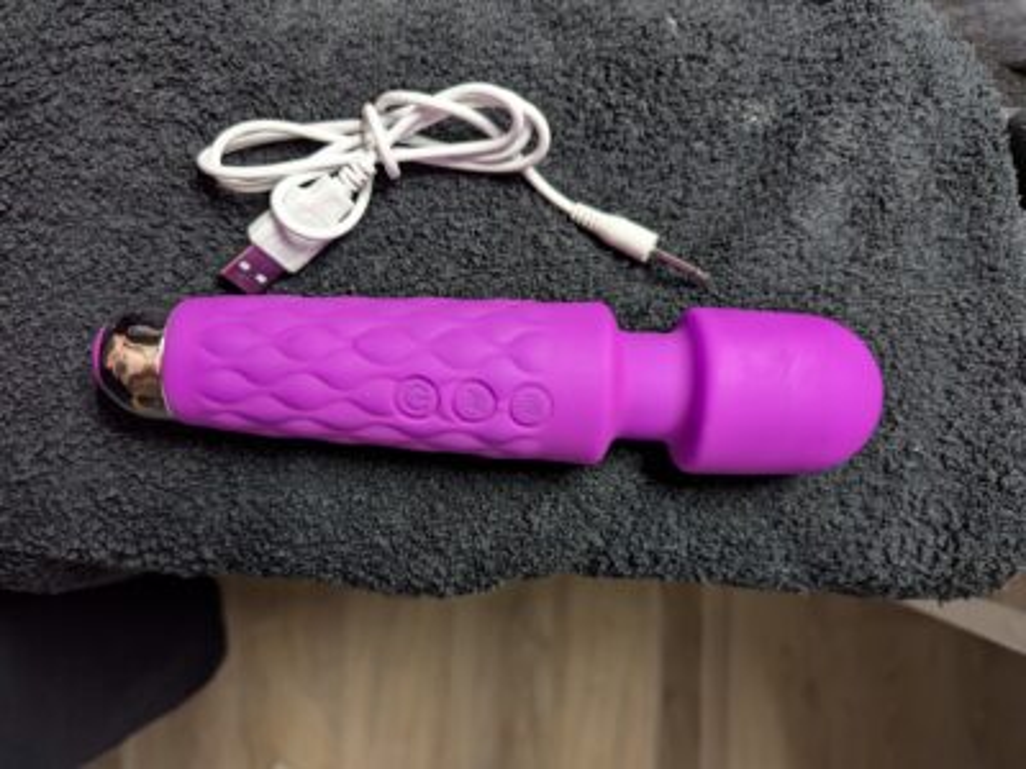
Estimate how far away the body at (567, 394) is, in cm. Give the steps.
Endpoints: (160, 362), (883, 398)
Physical size ≈ 18.7 cm
Size in the image = √((883 − 160)² + (398 − 362)²) = 724 px
Focal length ≈ 710 px
Distance = focal length × physical size / size in the image = 710 × 18.7 / 724 = 18.3 cm
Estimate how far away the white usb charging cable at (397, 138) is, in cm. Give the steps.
Endpoints: (223, 275), (697, 266)
Physical size ≈ 13.7 cm
Size in the image = √((697 − 223)² + (275 − 266)²) = 474 px
Distance = focal length × physical size / size in the image = 710 × 13.7 / 474 = 20.5 cm
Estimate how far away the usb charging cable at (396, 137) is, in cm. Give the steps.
Endpoints: (222, 277), (701, 267)
Physical size ≈ 13.8 cm
Size in the image = √((701 − 222)² + (277 − 267)²) = 479 px
Distance = focal length × physical size / size in the image = 710 × 13.8 / 479 = 20.5 cm
